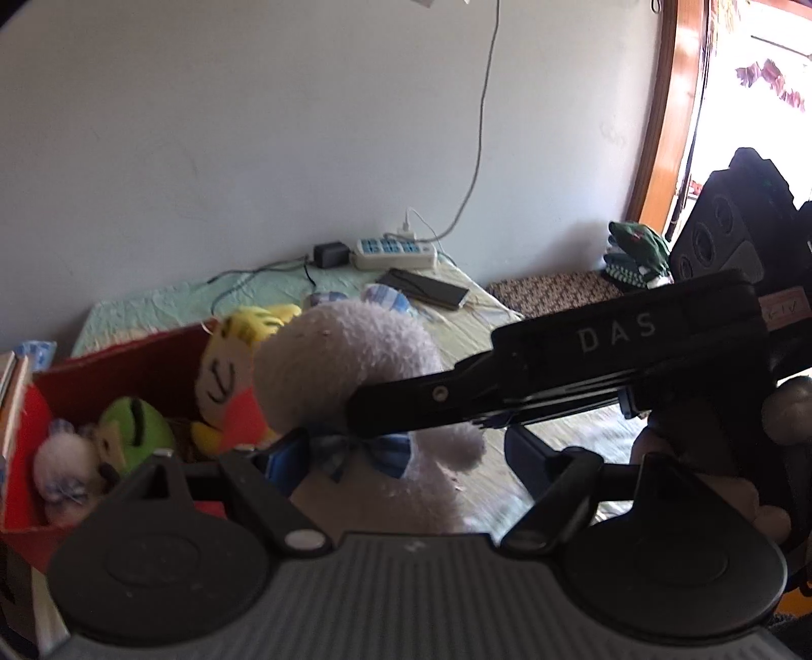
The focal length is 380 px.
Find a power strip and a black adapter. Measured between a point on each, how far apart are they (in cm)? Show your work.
Power strip: pixel (373, 253), depth ≈ 73.0 cm
Black adapter: pixel (328, 255), depth ≈ 71.4 cm
Offset in the image plane ≈ 8.8 cm
Depth offset = 73.0 - 71.4 = 1.6 cm
Distance = sqrt(offset in the image plane^2 + depth offset^2) = sqrt(8.8^2 + 1.6^2) = 8.9 cm
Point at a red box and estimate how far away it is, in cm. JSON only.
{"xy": [156, 369], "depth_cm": 30.9}
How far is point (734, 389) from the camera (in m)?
0.090
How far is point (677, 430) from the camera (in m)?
0.106
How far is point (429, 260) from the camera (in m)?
0.753
